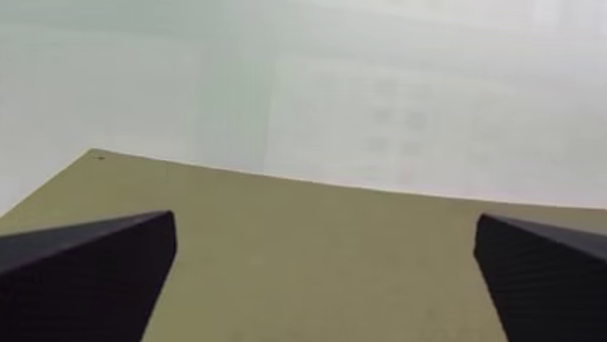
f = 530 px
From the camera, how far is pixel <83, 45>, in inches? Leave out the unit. 21.6
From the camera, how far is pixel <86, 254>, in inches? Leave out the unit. 2.9
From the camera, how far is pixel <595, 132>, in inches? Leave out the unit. 22.7
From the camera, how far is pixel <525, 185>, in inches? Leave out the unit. 23.4
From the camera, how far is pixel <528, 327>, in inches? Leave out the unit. 3.4
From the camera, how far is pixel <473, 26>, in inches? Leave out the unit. 21.3
